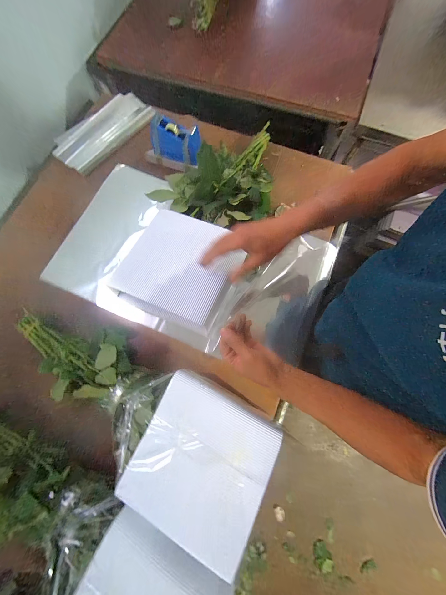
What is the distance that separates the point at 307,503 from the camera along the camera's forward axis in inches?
41.57

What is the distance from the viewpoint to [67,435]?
0.484 metres

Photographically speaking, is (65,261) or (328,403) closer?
(328,403)

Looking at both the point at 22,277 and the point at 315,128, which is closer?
the point at 22,277

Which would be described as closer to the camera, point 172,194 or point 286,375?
point 286,375

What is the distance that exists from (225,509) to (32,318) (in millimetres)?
569

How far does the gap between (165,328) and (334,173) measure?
0.695 meters

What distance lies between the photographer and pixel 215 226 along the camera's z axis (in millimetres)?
444

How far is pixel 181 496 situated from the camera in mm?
321

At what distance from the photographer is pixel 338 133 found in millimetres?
701

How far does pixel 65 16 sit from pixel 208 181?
2.173ft

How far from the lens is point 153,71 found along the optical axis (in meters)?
0.685

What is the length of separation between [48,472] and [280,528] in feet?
3.656

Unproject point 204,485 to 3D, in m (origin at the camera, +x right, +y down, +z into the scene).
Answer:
(-0.029, 0.292, 0.325)

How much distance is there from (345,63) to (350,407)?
149.2 centimetres

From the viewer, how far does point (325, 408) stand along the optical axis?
31.6 centimetres

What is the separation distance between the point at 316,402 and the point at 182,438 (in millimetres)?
223

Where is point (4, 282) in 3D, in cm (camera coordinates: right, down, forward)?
(-70.2, -4.7, 66.9)

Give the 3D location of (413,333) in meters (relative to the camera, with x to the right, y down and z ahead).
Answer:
(0.361, 0.069, 0.393)

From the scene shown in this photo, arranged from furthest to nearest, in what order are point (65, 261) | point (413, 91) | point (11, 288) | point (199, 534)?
point (413, 91) > point (11, 288) > point (65, 261) > point (199, 534)

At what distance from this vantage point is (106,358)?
0.431 m

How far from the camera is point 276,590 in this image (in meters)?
0.921

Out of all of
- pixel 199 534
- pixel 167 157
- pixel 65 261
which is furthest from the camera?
pixel 167 157
